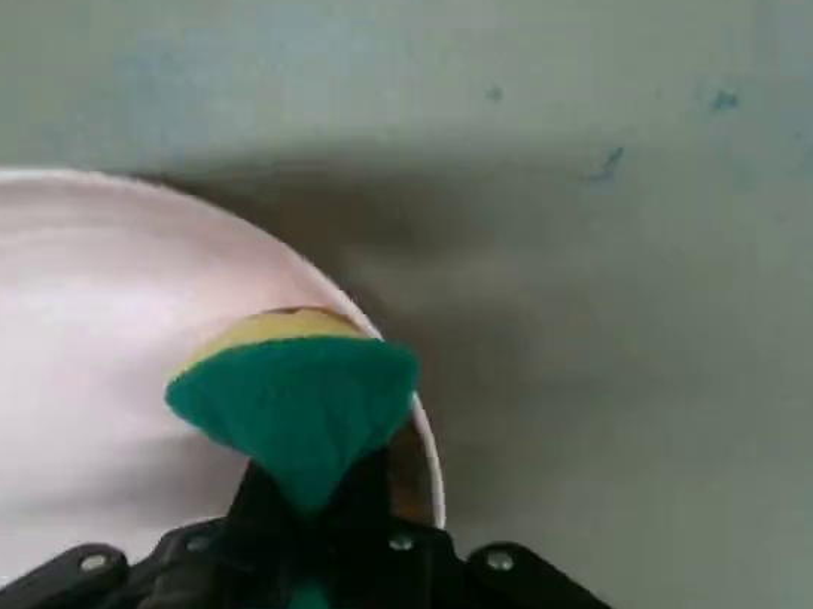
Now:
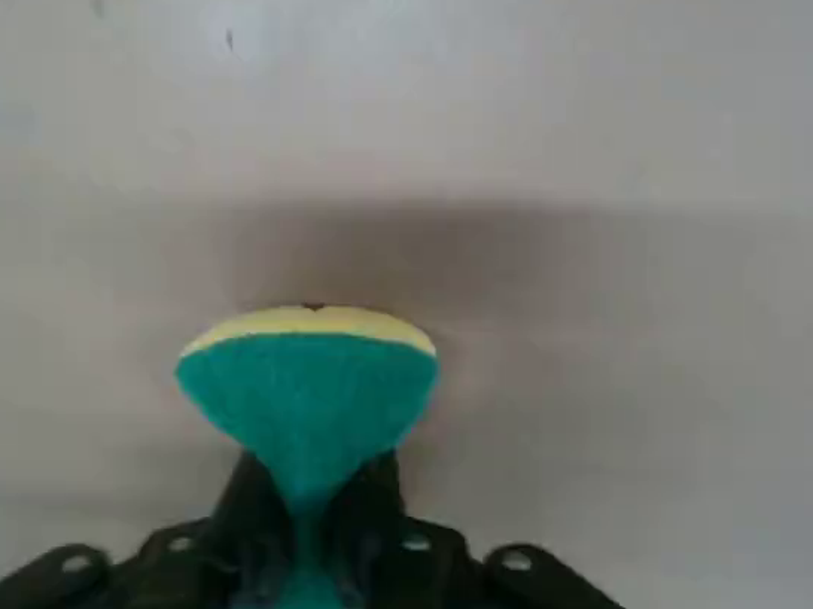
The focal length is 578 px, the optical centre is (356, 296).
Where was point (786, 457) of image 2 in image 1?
out of view
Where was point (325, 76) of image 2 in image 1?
out of view
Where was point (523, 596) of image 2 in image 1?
on the gripper
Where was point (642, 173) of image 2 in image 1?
out of view
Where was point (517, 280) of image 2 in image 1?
out of view
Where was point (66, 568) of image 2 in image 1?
on the gripper
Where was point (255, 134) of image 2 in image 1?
out of view
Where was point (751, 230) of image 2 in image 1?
out of view
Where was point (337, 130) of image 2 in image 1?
out of view
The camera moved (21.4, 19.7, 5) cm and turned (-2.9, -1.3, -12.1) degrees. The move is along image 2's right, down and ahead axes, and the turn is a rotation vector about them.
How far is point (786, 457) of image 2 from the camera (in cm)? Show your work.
In image 1: out of view, so can't triangulate
Depth by eye ≈ 16.6 cm
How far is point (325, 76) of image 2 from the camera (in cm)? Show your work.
In image 1: out of view, so can't triangulate
Depth by eye ≈ 14.4 cm
